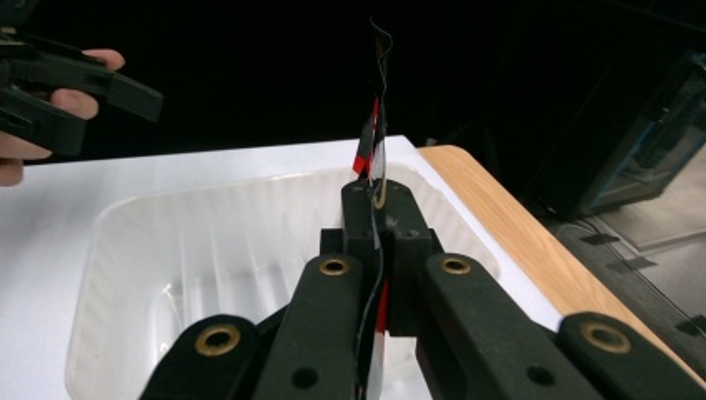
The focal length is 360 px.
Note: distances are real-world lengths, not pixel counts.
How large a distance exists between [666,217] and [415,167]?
1.788 metres

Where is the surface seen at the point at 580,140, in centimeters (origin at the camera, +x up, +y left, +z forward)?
(19.3, -74.9, 118.2)

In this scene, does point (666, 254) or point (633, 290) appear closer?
point (633, 290)

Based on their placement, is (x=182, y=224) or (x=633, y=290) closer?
(x=182, y=224)

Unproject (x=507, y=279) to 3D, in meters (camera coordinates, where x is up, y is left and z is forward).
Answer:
(-0.075, -0.146, 0.341)

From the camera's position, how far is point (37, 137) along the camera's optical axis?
0.192 m

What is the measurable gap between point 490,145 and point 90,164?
50.09 inches

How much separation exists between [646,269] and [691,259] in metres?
0.253

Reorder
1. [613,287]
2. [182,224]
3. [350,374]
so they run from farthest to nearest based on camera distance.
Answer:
[613,287] → [182,224] → [350,374]

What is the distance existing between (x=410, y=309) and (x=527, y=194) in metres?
1.412

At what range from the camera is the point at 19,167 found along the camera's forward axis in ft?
0.868

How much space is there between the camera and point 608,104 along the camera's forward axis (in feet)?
3.595

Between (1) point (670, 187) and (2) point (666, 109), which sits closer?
(2) point (666, 109)

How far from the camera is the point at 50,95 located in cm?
26.2

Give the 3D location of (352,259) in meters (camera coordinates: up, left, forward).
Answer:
(-0.013, 0.000, 0.076)

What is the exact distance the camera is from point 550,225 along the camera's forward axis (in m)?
1.485

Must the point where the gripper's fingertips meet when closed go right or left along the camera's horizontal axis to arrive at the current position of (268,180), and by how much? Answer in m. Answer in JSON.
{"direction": "left", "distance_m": 0.070}

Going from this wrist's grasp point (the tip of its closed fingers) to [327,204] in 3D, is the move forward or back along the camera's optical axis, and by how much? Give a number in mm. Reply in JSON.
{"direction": "forward", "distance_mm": 187}

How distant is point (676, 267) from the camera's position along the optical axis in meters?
1.387

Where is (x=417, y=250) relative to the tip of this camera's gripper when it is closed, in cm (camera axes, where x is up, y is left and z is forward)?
(-0.4, -0.5, -3.5)

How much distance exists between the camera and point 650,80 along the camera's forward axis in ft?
3.467

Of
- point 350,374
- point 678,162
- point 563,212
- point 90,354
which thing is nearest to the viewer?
point 350,374

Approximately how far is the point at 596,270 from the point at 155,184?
4.850 feet

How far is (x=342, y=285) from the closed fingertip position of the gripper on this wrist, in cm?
4.8

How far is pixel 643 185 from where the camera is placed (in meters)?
1.565

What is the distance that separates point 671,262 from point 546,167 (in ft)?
2.315

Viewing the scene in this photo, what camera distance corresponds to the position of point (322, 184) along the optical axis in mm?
287
